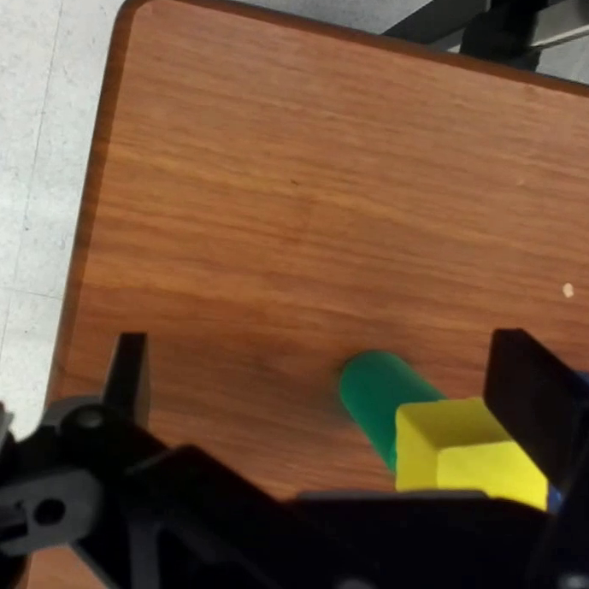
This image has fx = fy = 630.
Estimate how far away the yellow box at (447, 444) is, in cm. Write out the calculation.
Physical size ~ 3.2 cm
Edge pixels: (396, 438), (526, 455)
Size in pixels = sqrt((526 - 396)**2 + (455 - 438)**2) = 131 px
Distance from the camera = focal length * physical size / size in pixels = 630 * 3.2 / 131 = 15.4 cm
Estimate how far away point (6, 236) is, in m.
0.985
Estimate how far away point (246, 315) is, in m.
0.245
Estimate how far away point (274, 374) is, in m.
0.251
